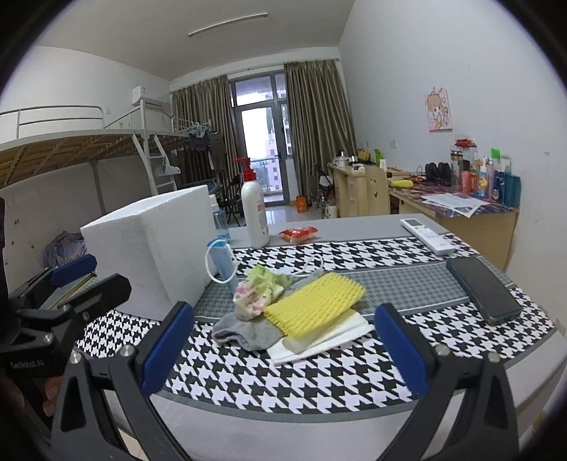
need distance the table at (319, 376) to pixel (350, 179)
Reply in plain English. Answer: About 2024 mm, straight-line.
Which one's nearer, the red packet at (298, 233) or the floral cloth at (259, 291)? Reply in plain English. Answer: Should be the floral cloth.
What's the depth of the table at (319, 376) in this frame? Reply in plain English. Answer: The depth is 178 mm.
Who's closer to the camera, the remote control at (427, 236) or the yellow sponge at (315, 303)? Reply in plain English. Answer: It's the yellow sponge.
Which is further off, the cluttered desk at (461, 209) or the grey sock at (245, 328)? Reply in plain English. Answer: That's the cluttered desk.
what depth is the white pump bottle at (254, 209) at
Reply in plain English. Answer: Depth: 453 mm.
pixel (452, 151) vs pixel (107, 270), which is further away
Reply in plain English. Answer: The more distant is pixel (452, 151).
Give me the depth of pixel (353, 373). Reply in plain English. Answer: Around 174 mm.
